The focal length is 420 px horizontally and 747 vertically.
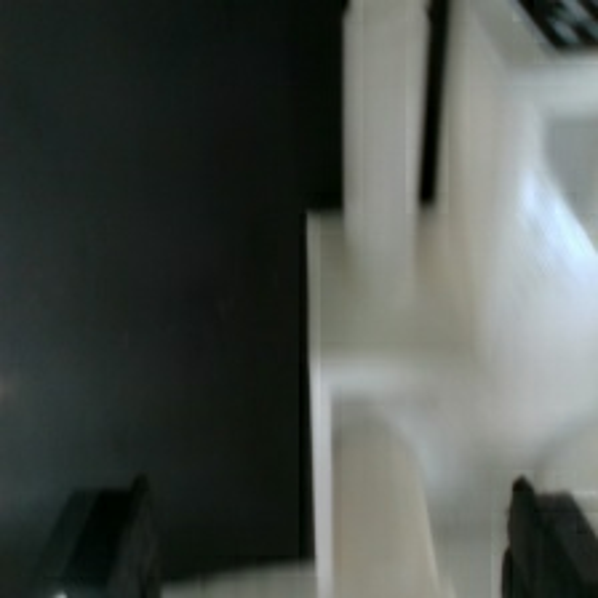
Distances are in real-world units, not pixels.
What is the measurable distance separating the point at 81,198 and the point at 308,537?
0.314 ft

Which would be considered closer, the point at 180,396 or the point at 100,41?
the point at 100,41

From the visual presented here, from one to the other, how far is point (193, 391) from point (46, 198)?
0.047m

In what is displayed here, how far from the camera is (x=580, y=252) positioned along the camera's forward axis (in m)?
0.108

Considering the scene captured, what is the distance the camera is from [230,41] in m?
0.091

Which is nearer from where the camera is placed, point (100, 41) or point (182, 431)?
point (100, 41)

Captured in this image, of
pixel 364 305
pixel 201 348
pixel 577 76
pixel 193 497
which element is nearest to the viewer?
pixel 577 76

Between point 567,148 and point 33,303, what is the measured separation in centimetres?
13.6

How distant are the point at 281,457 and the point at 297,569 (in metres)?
0.035

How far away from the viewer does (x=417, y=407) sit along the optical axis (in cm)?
12.6

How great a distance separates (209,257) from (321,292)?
3.2cm

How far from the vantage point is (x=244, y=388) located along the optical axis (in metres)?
0.125

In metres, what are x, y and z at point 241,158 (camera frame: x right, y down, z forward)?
(-0.015, -0.018, 0.100)

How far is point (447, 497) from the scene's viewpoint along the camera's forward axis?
0.141 metres

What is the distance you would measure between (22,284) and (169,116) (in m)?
0.051

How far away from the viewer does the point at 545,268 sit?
4.33 inches

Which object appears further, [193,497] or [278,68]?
[193,497]

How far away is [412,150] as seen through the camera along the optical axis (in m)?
0.082

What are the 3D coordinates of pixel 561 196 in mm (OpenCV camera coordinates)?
(63, -13, 103)

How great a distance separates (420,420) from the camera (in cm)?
12.8

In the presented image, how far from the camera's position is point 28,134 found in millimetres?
97

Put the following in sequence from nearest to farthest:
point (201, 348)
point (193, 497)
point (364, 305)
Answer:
point (364, 305), point (201, 348), point (193, 497)

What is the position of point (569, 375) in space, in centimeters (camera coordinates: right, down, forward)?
(7.7, 1.3, 12.2)
